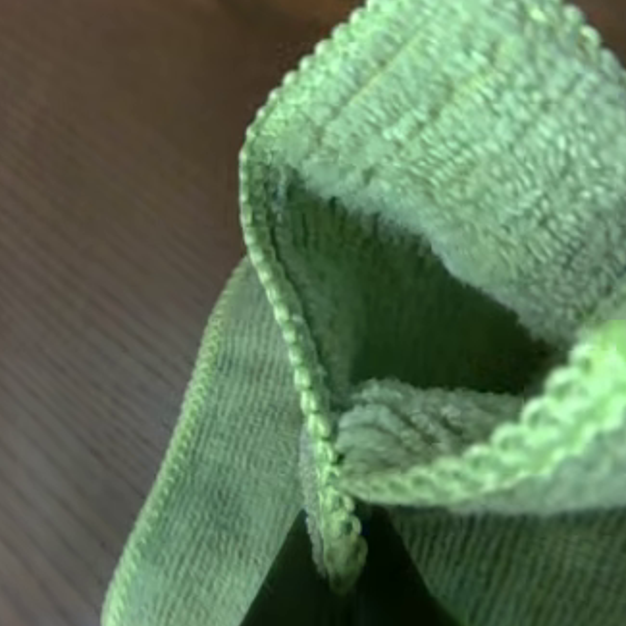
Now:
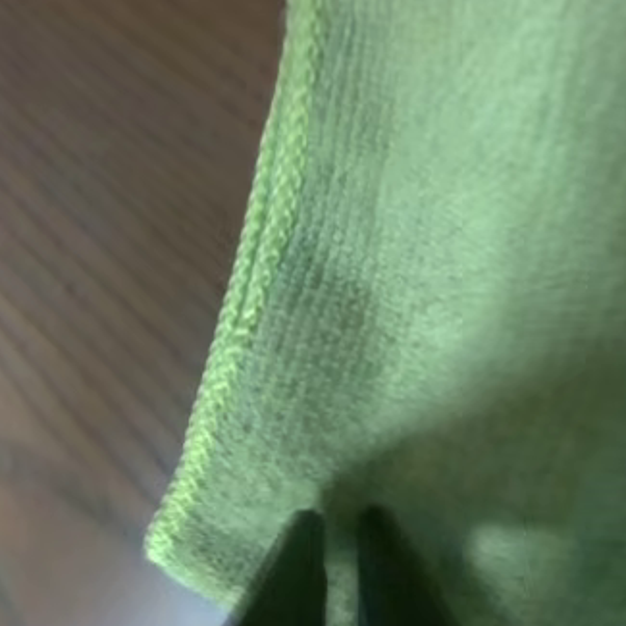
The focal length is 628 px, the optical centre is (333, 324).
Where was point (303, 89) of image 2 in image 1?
[205, 362]
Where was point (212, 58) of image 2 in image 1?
[145, 337]
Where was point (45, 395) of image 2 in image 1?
out of view
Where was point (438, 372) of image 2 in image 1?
hidden
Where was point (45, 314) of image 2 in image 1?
out of view
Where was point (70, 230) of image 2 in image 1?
[25, 447]
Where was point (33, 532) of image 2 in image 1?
out of view
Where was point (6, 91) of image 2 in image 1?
out of view
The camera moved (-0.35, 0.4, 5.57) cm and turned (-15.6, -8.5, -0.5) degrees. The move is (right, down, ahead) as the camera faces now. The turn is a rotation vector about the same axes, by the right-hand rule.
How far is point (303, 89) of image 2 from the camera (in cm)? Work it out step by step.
Match in image 1: (205, 362)
Lens distortion: small
With the camera's turn undone = (205, 362) rotated by (15.6, 8.5, 0.5) degrees = (299, 189)
Shift in y = 189 − 89 = 100 px
Pixels from centre = 189 − 324 = -135 px
Depth = (focal length × move down − pixels from centre × move ahead) ÷ shift = (628 × 0.4 − (-135) × 5.57) ÷ 100 = (251.2 − (-751.95)) ÷ 100 = 1003.15 ÷ 100 = 10.0 cm
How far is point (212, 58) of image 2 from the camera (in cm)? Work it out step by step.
Match in image 1: (145, 337)
Lens distortion: small
With the camera's turn undone = (145, 337) rotated by (15.6, 8.5, 0.5) degrees = (240, 163)
Shift in y = 163 − 58 = 105 px
Pixels from centre = 163 − 324 = -161 px
Depth = (focal length × move down − pixels from centre × move ahead) ÷ shift = (628 × 0.4 − (-161) × 5.57) ÷ 105 = (251.2 − (-896.77)) ÷ 105 = 1147.97 ÷ 105 = 10.9 cm
